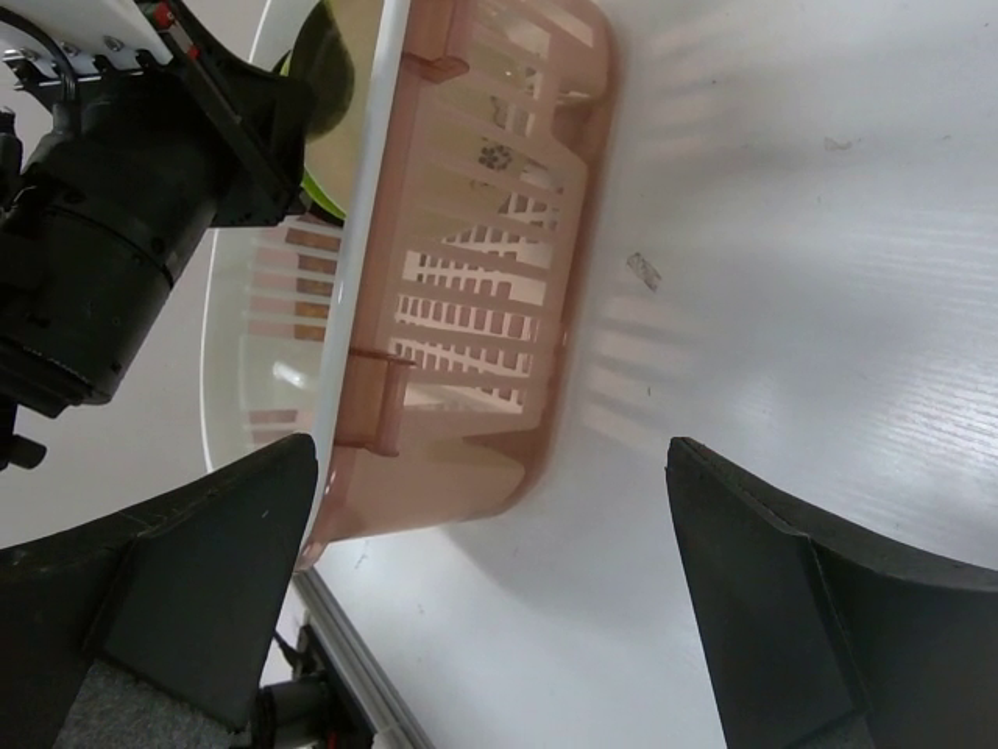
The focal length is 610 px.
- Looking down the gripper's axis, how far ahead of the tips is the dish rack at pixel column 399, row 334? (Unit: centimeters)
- about 12 centimeters
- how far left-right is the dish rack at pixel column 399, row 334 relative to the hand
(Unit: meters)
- 0.05 meters left
